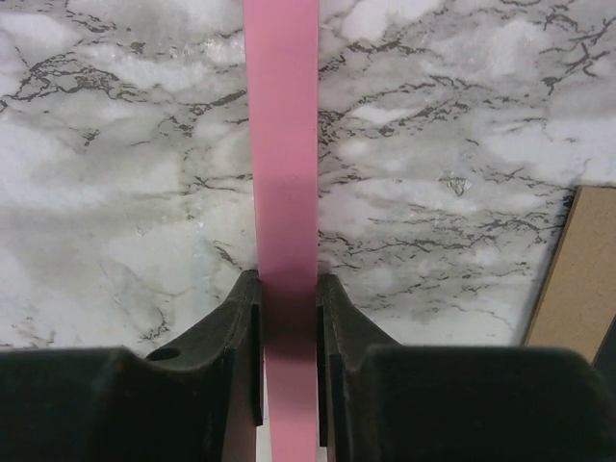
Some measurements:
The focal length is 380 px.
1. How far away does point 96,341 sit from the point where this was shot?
16.8 cm
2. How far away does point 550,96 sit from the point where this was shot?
12.3 cm
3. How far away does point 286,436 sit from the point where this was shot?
15.2 cm
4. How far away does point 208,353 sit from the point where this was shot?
7.4 cm
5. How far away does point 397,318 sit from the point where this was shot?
15.8 cm
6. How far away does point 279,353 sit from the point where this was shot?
13.6 cm
